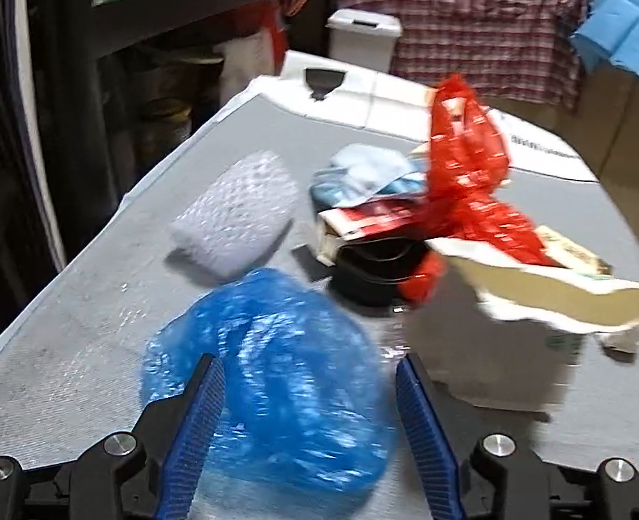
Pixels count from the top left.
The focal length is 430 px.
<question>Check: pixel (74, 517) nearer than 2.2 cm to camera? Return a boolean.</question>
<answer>False</answer>
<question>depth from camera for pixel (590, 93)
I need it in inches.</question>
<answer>The camera is 39.9 in from pixel (590, 93).</answer>
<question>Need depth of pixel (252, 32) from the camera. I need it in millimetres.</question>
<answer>Around 732 mm.</answer>
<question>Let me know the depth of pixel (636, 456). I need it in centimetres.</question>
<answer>The depth is 18.0 cm.</answer>
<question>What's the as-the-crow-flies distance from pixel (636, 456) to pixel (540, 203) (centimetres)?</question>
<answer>27.2 cm or so.</answer>
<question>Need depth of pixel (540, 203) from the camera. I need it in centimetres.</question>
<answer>The depth is 38.8 cm.</answer>
